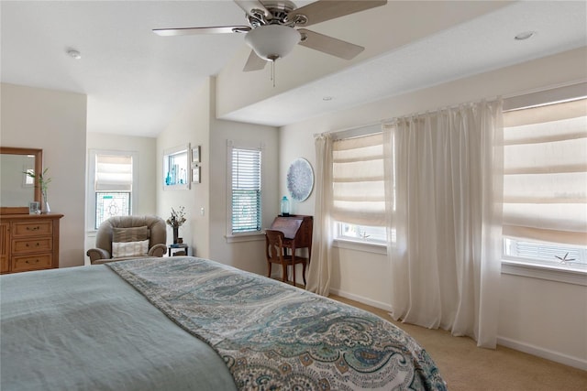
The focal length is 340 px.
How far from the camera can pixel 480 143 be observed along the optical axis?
303cm

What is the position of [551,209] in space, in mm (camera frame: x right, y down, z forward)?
(2060, 110, 2699)

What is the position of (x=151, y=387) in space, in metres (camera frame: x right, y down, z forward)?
(-0.39, 0.53, 0.93)

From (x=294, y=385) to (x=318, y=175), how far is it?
3644mm

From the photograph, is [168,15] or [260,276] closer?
[260,276]

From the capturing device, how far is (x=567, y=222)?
261cm

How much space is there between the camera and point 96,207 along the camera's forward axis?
6.02 meters

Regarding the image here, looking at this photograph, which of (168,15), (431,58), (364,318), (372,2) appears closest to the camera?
(364,318)

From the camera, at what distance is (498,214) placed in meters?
2.90

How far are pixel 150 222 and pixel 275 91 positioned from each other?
108 inches

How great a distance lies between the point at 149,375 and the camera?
0.96 metres

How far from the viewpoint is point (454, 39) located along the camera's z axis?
2467mm

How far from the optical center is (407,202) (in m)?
3.57

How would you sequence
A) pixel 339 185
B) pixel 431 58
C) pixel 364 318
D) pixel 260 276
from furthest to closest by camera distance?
pixel 339 185
pixel 431 58
pixel 260 276
pixel 364 318

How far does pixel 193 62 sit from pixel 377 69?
2541mm

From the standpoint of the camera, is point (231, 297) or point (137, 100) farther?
point (137, 100)

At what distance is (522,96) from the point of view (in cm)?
285

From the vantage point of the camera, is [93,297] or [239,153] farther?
[239,153]

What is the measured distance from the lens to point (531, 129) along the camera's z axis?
2822mm

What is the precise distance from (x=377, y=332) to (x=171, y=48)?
395 centimetres

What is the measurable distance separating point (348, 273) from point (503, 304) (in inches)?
69.9

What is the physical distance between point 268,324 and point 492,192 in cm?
248

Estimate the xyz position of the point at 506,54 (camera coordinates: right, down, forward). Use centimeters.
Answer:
(170, -113, 270)
